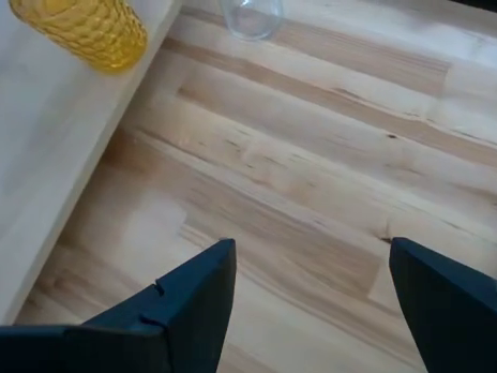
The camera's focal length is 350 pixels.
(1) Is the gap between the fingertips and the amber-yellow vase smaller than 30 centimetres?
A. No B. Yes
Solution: B
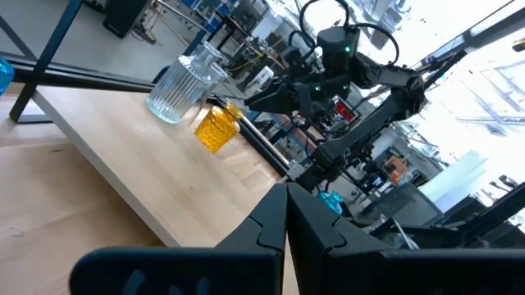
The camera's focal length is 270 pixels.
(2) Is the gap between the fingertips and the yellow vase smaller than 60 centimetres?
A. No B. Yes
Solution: B
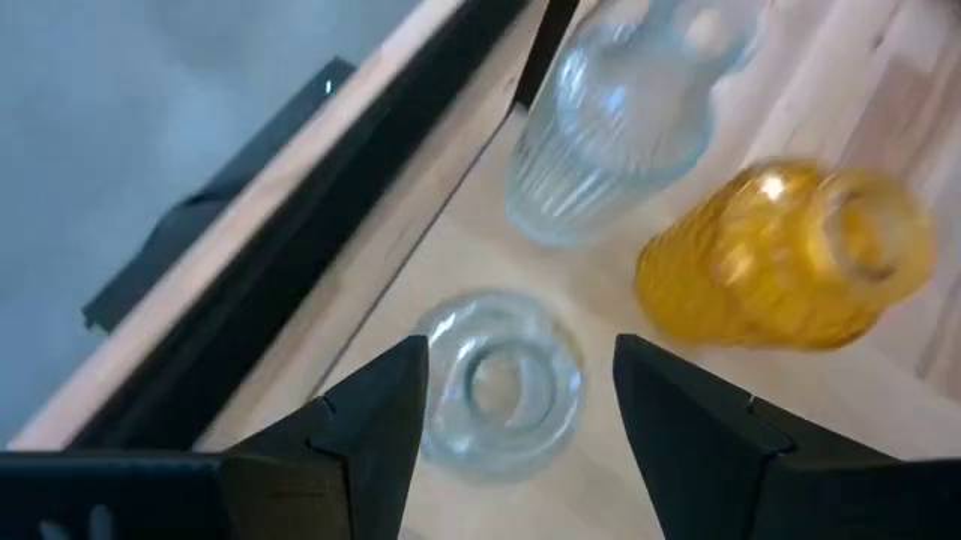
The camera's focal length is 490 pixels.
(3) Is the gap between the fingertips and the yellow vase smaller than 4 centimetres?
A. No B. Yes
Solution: A
